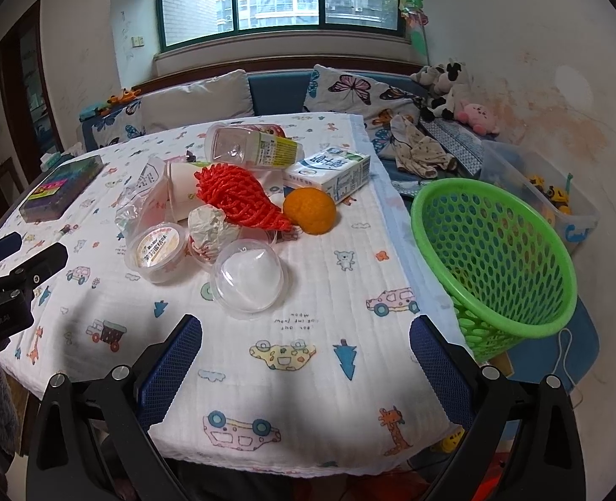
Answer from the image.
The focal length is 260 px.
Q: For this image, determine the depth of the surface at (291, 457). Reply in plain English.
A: The camera sees the surface at (291, 457) at a depth of 133 mm.
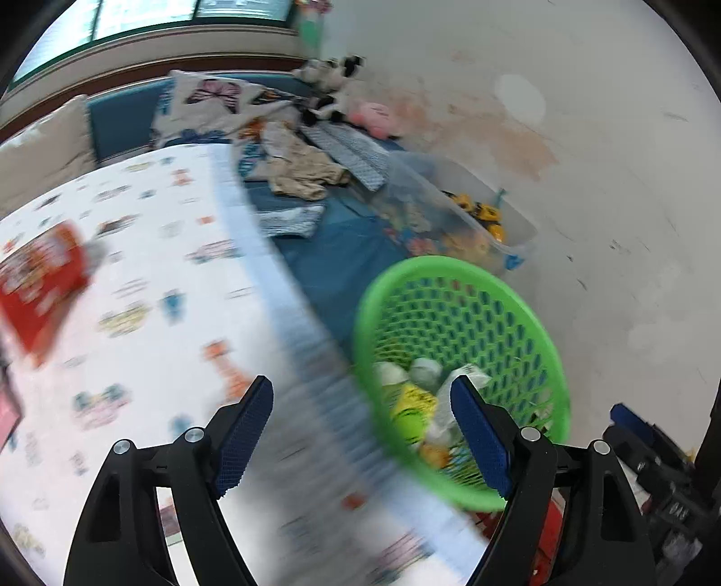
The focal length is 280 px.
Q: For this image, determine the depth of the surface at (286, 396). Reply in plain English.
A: The camera sees the surface at (286, 396) at a depth of 174 mm.
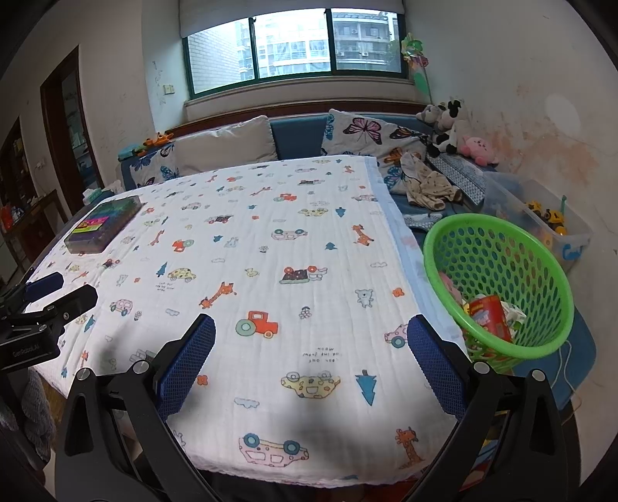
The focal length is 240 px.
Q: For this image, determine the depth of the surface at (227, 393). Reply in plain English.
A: The camera sees the surface at (227, 393) at a depth of 173 mm.
